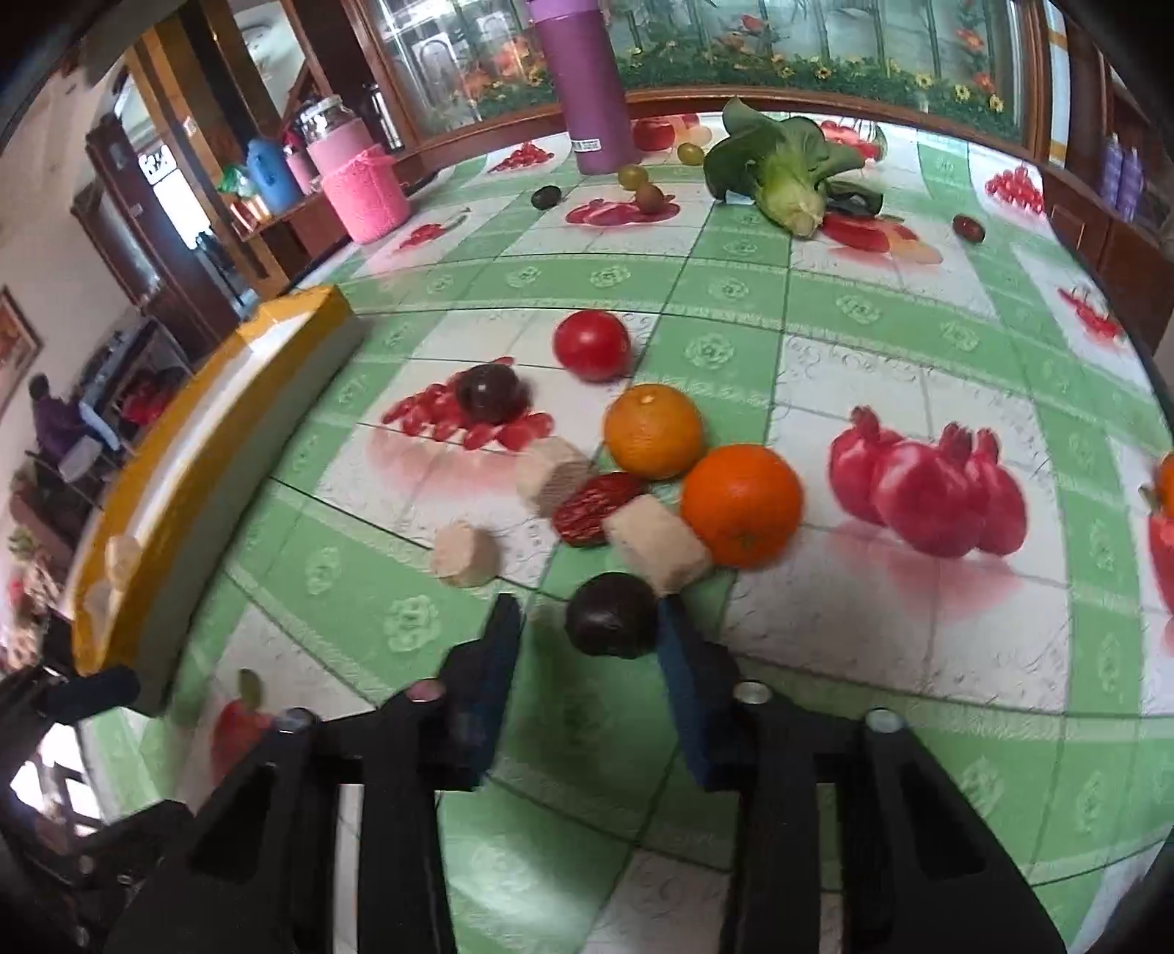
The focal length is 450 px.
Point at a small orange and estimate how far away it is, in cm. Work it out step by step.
Location: (654, 432)
Edge pixels: (631, 387), (675, 474)
Span in pixels = sqrt((675 - 631)^2 + (474 - 387)^2) = 97 px
Real span: about 3.1 cm
Depth = focal length * real span / span in pixels = 450 * 3.1 / 97 = 14.4 cm
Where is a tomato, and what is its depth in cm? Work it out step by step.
Location: (593, 346)
Edge pixels: (553, 346), (630, 346)
Span in pixels = 630 - 553 = 77 px
Real span: about 3.1 cm
Depth = focal length * real span / span in pixels = 450 * 3.1 / 77 = 18.1 cm
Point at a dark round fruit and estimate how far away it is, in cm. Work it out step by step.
Location: (613, 607)
Edge pixels: (608, 654), (614, 572)
Span in pixels = sqrt((614 - 608)^2 + (654 - 572)^2) = 82 px
Real span: about 2.2 cm
Depth = focal length * real span / span in pixels = 450 * 2.2 / 82 = 12.1 cm
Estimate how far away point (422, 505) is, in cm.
17.2
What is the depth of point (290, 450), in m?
0.221
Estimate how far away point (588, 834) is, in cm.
9.5
